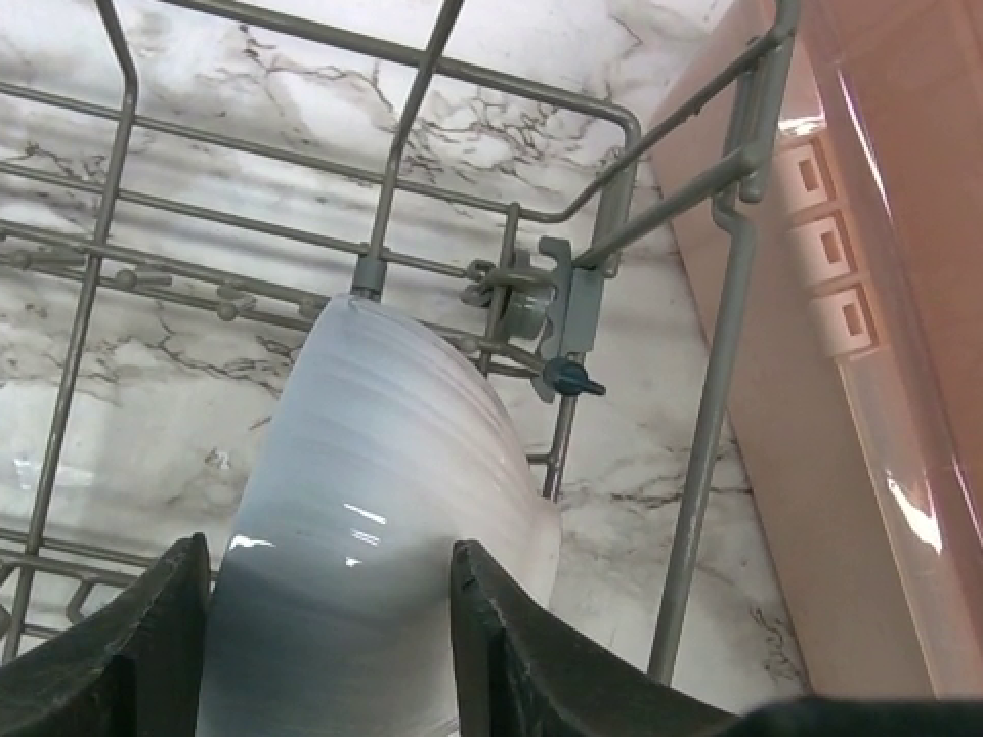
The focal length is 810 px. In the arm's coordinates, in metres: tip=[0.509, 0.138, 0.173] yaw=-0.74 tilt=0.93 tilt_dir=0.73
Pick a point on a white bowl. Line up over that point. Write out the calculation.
White bowl: pixel (392, 461)
Going straight down, the gripper lands at: (341, 561)
Offset right in the picture ≈ 0.009 m
Offset up in the picture ≈ 0.018 m
Picture right, in the arm's axes = (cos(yaw), sin(yaw)) = (cos(-0.74), sin(-0.74)) = (0.738, -0.674)
Picture up, in the arm's axes = (-sin(yaw), cos(yaw)) = (0.674, 0.738)
Move = offset right × picture right + offset up × picture up = 0.009 × (0.738, -0.674) + 0.018 × (0.674, 0.738) = (0.019, 0.007) m
Goal = tip + move = (0.509, 0.138) + (0.019, 0.007) = (0.528, 0.145) m
Distance to move = √(0.019² + 0.007²) = 0.02025 m
Lined up before the move (within 0.02 m)? 0.02025 ≥ 0.02, so no
